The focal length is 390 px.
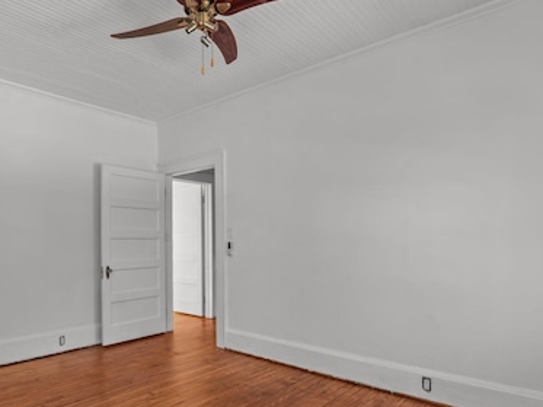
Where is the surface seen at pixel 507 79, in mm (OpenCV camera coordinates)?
(1553, -820, 3111)

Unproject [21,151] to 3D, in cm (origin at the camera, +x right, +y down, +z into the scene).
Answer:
(-263, -55, 378)

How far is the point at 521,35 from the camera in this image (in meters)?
3.10

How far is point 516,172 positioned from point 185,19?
2.40 m

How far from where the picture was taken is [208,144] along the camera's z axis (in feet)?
15.4

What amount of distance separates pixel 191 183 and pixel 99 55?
10.7 feet

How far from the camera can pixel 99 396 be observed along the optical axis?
2782 mm

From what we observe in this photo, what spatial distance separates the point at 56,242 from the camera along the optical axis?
3993 mm

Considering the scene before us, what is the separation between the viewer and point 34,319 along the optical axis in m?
3.69

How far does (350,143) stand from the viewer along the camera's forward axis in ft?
12.2

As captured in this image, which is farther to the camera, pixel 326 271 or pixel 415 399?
pixel 326 271

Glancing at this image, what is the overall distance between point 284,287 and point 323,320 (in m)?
0.51

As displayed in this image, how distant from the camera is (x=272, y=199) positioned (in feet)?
13.6

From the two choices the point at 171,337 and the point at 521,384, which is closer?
the point at 521,384

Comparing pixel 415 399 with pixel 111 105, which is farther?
pixel 111 105

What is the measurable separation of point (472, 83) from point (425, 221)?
1.03 meters

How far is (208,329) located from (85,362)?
1979 millimetres

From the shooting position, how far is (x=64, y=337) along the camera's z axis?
3910mm

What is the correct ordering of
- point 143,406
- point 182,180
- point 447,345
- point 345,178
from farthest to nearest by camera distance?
point 182,180, point 345,178, point 447,345, point 143,406

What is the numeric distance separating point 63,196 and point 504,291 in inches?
164

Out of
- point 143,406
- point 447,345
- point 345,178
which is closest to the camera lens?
point 143,406

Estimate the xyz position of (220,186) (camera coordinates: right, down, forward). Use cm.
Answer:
(-62, -18, 450)

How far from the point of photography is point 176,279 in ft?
21.6
